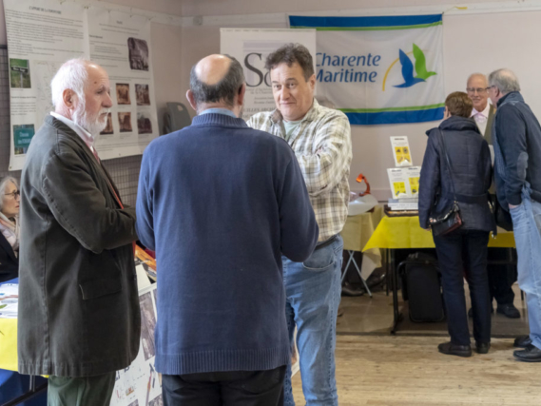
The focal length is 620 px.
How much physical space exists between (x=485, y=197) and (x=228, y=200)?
263cm

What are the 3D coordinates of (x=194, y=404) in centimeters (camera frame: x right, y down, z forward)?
(-18, 48, 147)

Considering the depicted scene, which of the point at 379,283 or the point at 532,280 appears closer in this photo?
the point at 532,280

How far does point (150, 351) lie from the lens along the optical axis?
2498mm

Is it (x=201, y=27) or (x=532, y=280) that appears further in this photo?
(x=201, y=27)

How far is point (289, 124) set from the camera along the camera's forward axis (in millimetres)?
2220

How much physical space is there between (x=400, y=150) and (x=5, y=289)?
2.94 m

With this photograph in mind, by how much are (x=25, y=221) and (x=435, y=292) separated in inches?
124

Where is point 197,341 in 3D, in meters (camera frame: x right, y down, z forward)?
(-0.17, 0.32, 1.42)

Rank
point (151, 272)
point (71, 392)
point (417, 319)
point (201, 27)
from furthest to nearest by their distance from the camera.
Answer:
point (201, 27) → point (417, 319) → point (151, 272) → point (71, 392)

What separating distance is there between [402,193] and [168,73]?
281cm

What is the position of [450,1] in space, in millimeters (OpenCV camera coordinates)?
(1628, -1827, 5563)

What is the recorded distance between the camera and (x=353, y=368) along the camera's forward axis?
3.60 m

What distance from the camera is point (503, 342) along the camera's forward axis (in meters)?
3.94

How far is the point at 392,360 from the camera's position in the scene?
3.70 metres

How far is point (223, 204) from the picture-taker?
1.42 meters

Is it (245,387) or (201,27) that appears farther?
(201,27)

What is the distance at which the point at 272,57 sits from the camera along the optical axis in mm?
2137

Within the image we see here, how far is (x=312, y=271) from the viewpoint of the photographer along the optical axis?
6.84 ft

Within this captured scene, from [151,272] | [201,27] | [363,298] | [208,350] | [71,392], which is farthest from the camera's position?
[201,27]

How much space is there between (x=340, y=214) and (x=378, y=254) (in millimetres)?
3079

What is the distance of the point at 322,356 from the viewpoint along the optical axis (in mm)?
2154

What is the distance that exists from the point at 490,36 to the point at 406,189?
6.82 ft
